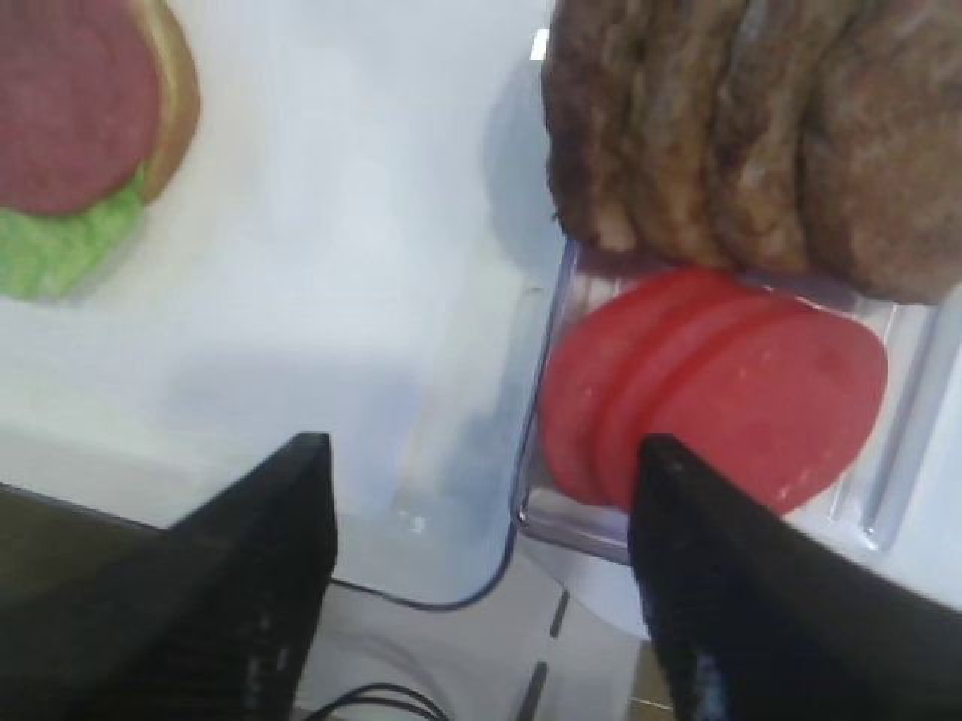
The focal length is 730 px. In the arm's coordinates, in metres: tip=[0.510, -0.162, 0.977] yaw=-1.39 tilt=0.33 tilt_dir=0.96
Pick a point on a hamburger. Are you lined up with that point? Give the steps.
Hamburger: pixel (83, 135)
Spot straight below the gripper: (555, 381)
Gap right in the image ≈ -0.167 m
Gap up in the image ≈ 0.073 m
Image right, in the arm's axes = (cos(yaw), sin(yaw)) = (cos(-1.39), sin(-1.39)) = (0.180, -0.984)
Image up, in the arm's axes = (-sin(yaw), cos(yaw)) = (0.984, 0.180)
Move = gap right * image right + gap up * image up = -0.167 * (0.180, -0.984) + 0.073 * (0.984, 0.180) = (0.042, 0.177) m
Target = tip + move = (0.510, -0.162) + (0.042, 0.177) = (0.552, 0.015) m
Length of the move = sqrt(0.042^2 + 0.177^2) = 0.182 m
Lined up (within 0.02 m)? 0.182 >= 0.02, so no
